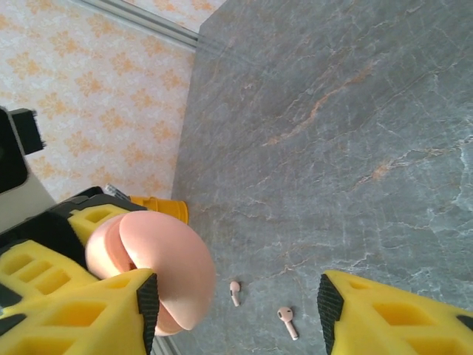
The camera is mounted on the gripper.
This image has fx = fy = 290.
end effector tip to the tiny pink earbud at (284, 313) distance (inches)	10
